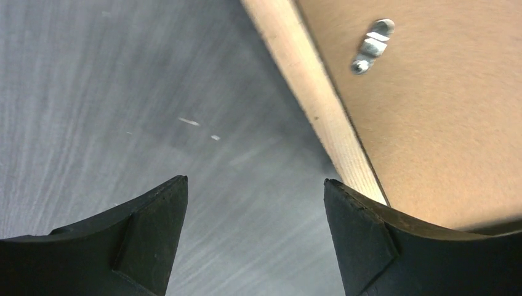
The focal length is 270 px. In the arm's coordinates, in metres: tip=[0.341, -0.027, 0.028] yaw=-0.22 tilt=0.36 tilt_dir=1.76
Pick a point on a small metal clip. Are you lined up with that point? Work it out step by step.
Small metal clip: pixel (374, 44)
Spot straight below the gripper: (260, 167)
Offset right in the image: about 0.051 m
Offset up in the image: about 0.072 m
Image right, in the arm's axes = (cos(yaw), sin(yaw)) = (cos(-0.22), sin(-0.22)) = (0.976, -0.218)
Image up, in the arm's axes = (-sin(yaw), cos(yaw)) = (0.218, 0.976)
Move = offset right * image right + offset up * image up = 0.051 * (0.976, -0.218) + 0.072 * (0.218, 0.976) = (0.065, 0.059) m
Goal = tip + move = (0.341, -0.027) + (0.065, 0.059) = (0.406, 0.032) m
Length of the move = sqrt(0.065^2 + 0.059^2) = 0.088 m
Lined up (within 0.02 m)? 0.088 >= 0.02, so no
